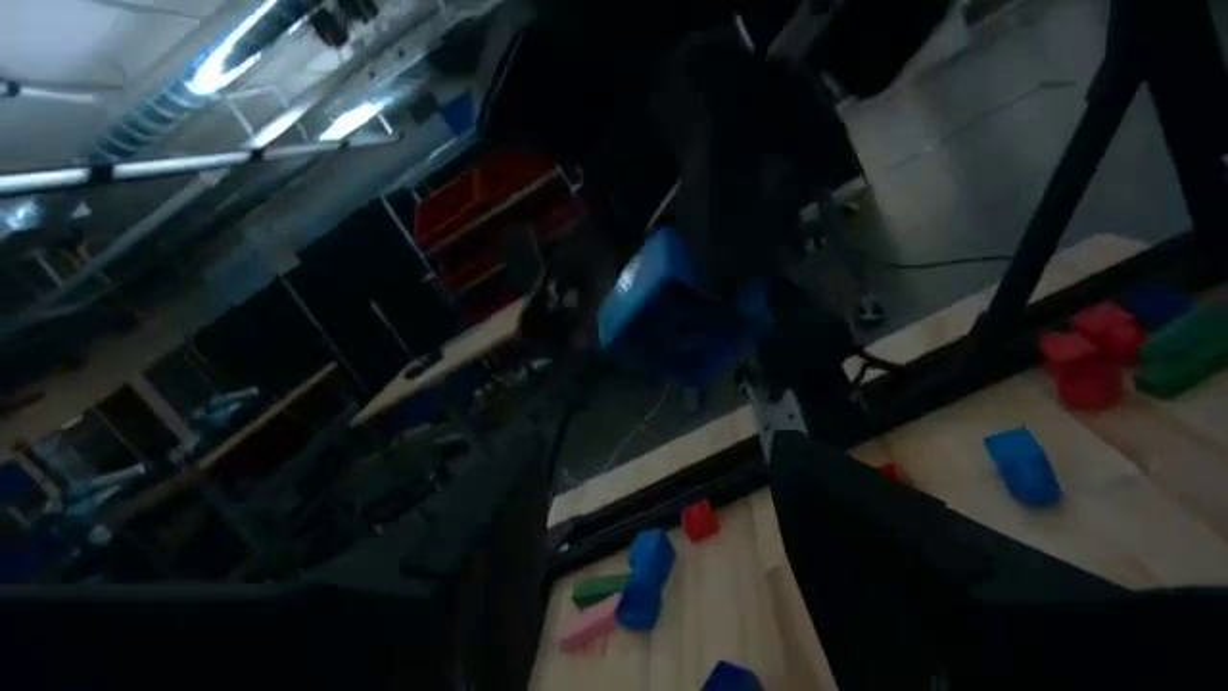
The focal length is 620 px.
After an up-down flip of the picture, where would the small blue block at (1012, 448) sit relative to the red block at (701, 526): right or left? right
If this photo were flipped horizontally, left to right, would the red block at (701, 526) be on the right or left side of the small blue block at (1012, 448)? right
